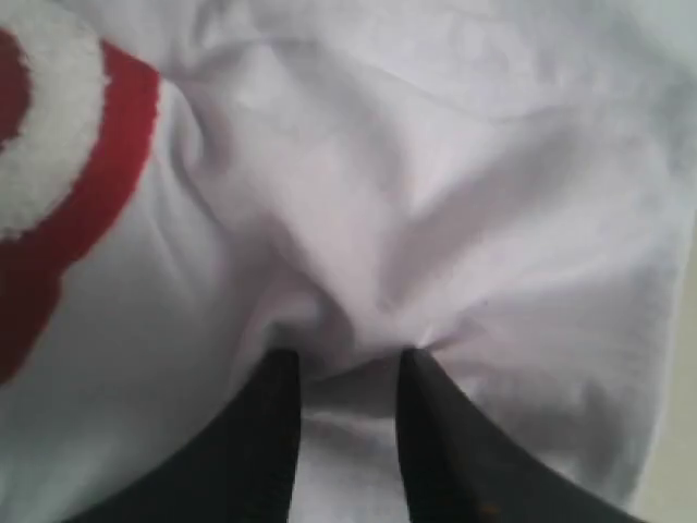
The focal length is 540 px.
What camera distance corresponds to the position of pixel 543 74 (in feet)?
0.45

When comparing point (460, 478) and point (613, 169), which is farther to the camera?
point (613, 169)

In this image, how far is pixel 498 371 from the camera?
0.418ft

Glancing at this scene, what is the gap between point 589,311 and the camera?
5.25 inches

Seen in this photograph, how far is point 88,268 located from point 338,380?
0.06 meters

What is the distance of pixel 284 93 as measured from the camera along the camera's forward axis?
123mm

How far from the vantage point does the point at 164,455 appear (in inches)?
4.45

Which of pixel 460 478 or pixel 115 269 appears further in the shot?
pixel 115 269

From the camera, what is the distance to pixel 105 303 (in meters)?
0.12

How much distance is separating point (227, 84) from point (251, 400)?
6.9 cm

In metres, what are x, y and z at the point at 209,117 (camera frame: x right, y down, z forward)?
(-0.030, -0.027, 0.119)

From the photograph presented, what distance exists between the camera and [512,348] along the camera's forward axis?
129 mm

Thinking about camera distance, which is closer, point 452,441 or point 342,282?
point 452,441

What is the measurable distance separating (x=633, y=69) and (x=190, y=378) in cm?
13.2

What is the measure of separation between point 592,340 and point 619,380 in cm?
1.1

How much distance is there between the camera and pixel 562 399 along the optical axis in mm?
127

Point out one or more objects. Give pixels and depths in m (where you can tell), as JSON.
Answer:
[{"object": "shirt", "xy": [436, 163], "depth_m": 0.127}, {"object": "red band", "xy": [65, 241]}]

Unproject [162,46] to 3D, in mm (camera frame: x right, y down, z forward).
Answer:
(-42, -44, 122)
